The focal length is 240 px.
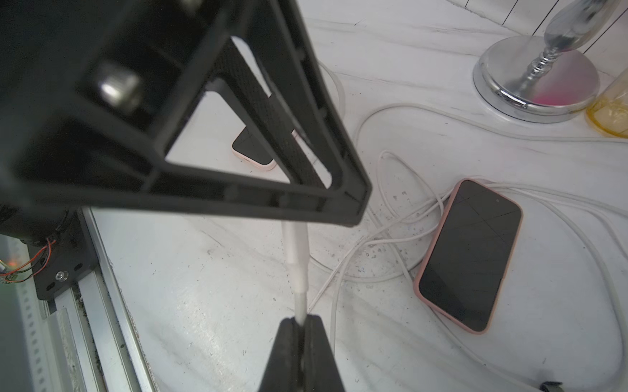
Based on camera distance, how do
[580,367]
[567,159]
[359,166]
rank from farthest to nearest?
[567,159]
[580,367]
[359,166]

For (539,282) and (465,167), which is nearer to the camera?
(539,282)

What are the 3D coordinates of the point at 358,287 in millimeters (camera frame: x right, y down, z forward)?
(49, 96, 273)

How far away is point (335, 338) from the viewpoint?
25.4 cm

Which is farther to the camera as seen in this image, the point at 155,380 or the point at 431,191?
the point at 431,191

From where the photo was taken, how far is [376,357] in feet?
0.808

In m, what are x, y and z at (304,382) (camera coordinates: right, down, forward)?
(-0.003, 0.053, 0.074)

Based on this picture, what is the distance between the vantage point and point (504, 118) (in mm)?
361

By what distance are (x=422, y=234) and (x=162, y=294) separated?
31.4cm

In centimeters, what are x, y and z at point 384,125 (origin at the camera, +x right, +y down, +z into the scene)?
(10.3, -9.8, 36.5)

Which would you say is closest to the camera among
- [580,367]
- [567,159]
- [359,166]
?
[359,166]

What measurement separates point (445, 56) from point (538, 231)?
295 millimetres

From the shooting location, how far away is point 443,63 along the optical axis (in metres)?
0.414

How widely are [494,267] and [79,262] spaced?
48.4cm

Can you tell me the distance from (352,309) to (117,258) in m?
0.297

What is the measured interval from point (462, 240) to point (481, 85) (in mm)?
248

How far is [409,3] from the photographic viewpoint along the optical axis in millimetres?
493

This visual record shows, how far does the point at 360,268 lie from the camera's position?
28.1 centimetres

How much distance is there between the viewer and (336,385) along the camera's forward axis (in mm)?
64

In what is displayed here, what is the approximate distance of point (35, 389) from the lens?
0.243 metres

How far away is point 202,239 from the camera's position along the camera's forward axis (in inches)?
11.96

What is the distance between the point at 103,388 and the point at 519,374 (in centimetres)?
41.3

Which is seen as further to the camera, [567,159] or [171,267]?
[567,159]
